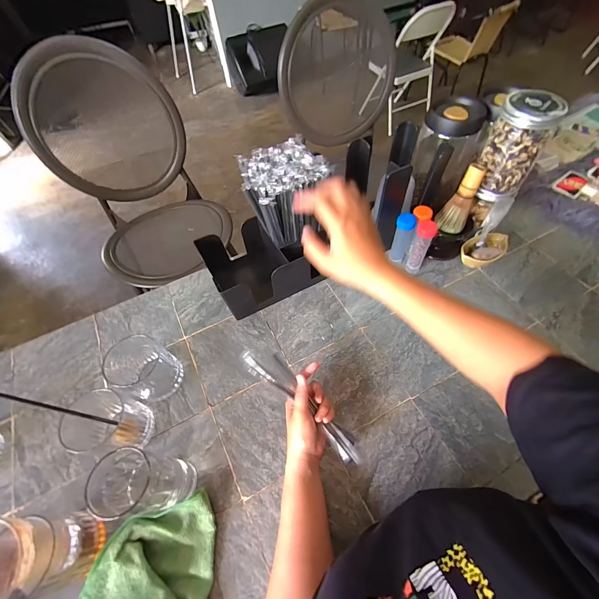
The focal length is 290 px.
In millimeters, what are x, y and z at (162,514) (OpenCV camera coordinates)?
(-184, 292, 383)

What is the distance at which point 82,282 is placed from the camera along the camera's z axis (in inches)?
82.13

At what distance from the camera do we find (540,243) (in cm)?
63.6

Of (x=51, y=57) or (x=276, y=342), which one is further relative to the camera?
(x=51, y=57)

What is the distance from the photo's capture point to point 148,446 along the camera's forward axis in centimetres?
45.8

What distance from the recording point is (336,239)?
338 millimetres

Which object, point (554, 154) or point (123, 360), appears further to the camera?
point (554, 154)

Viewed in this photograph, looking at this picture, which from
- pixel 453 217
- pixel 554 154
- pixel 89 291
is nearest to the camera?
pixel 453 217

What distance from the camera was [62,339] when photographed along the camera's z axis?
587 millimetres

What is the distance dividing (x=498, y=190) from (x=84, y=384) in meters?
0.840

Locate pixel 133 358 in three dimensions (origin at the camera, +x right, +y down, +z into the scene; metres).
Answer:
(-0.287, 0.104, 0.514)

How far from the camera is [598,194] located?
644 mm

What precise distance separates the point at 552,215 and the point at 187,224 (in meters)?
1.223

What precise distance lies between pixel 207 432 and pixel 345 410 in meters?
0.225

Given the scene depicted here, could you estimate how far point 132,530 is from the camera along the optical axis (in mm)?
370

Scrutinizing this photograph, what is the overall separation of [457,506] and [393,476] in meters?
0.179

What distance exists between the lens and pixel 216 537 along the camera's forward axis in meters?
0.379

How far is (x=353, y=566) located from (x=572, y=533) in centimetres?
16.8

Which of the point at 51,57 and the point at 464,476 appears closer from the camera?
the point at 464,476

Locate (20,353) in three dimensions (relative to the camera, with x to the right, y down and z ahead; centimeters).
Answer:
(-53.5, 10.6, 57.9)

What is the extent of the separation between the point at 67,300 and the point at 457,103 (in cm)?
235.0

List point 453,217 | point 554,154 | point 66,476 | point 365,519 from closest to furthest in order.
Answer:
point 365,519
point 66,476
point 453,217
point 554,154

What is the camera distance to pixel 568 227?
649mm
